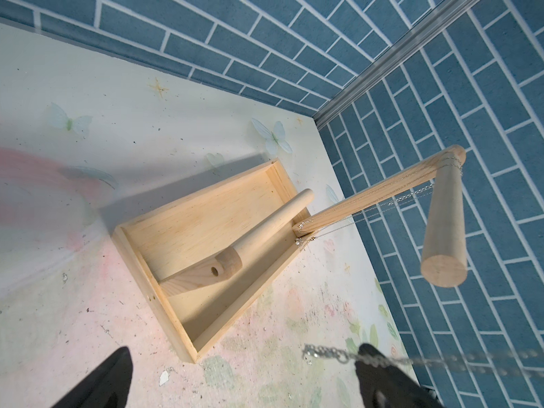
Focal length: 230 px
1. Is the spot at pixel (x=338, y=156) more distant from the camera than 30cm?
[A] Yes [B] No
A
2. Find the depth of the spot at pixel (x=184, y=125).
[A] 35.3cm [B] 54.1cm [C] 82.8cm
A
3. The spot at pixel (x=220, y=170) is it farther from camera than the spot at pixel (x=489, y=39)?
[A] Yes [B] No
B
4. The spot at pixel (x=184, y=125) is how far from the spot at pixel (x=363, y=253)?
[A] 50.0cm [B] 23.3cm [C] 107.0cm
A
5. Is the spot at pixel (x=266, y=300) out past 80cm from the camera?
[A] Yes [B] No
B
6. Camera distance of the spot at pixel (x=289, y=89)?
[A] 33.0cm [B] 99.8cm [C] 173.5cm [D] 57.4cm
D
